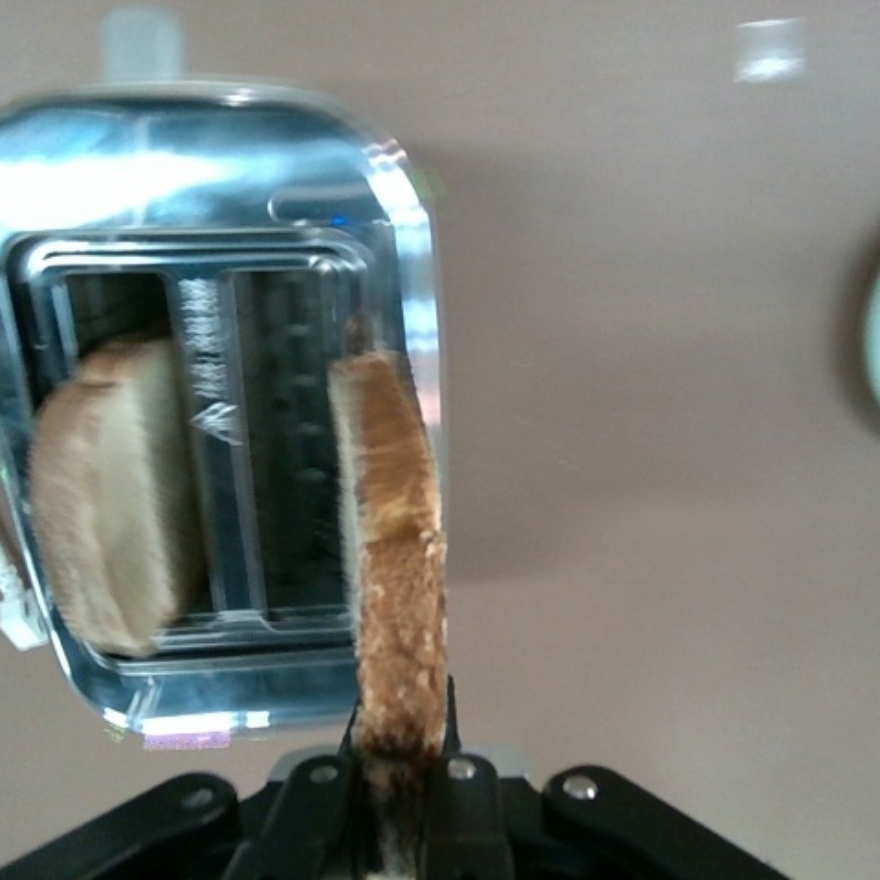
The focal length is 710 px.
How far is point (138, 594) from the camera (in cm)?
24.2
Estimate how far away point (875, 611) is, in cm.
53.7
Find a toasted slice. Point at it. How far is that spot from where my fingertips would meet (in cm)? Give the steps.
Where the fingertips would meet: pixel (410, 716), depth: about 16.4 cm
Toasted slice: pixel (116, 521), depth: about 22.7 cm
Forward = object depth - fingertip depth = 22.7 - 16.4 = 6.3 cm
Right of the fingertips: about -9.9 cm
Down from the fingertips: about -3.9 cm
Total distance = sqrt(forward^2 + right^2 + down^2) = sqrt(6.3^2 + (-9.9)^2 + (-3.9)^2) = 12.4 cm
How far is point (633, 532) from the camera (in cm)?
49.1
